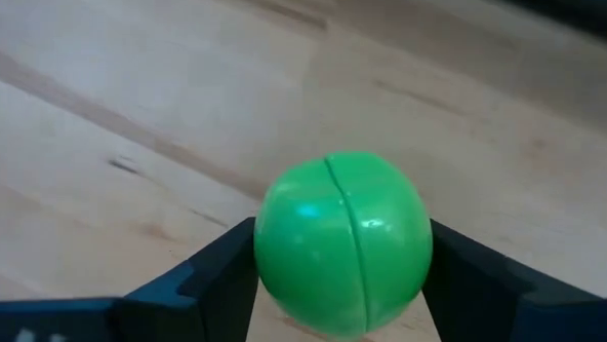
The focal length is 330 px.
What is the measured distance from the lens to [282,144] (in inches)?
4.91

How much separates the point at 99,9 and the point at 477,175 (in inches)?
6.04

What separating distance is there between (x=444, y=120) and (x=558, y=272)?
6.8 centimetres

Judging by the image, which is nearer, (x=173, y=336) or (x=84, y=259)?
(x=173, y=336)

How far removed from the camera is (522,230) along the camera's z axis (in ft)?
0.378

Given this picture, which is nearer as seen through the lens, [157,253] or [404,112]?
[404,112]

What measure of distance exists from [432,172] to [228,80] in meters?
0.081

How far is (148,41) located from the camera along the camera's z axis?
5.01 inches

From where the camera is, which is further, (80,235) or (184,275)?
(80,235)

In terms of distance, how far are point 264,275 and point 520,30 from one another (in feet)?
0.361

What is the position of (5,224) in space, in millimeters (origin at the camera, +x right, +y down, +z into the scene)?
(-135, 24, 151)

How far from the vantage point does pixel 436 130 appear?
0.377 feet

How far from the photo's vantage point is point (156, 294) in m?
0.061

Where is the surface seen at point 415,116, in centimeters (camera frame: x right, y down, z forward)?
(3.9, -1.9, 11.5)

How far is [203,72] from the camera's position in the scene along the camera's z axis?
125 millimetres

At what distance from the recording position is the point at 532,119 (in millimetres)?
109

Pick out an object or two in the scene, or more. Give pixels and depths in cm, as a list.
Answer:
- bright green ball (344, 240): 7.5 cm

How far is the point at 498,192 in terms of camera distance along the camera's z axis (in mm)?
115
